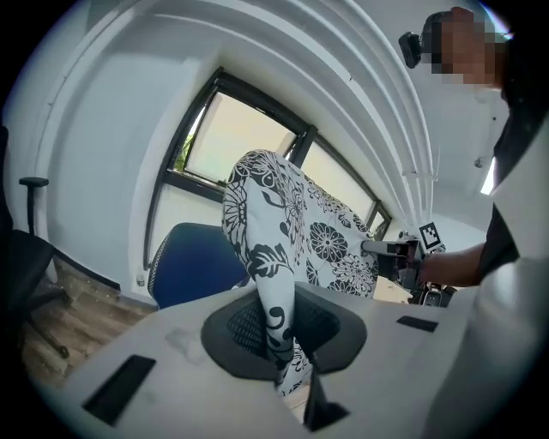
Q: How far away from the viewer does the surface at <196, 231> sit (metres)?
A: That's 0.430 m.
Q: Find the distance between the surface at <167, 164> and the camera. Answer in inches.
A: 25.9 in.
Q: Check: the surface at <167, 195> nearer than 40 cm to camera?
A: No
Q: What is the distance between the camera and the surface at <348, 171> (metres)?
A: Approximately 1.271 m.
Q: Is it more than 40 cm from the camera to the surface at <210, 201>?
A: Yes
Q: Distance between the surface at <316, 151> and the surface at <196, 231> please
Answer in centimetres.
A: Roughly 115.1 cm.
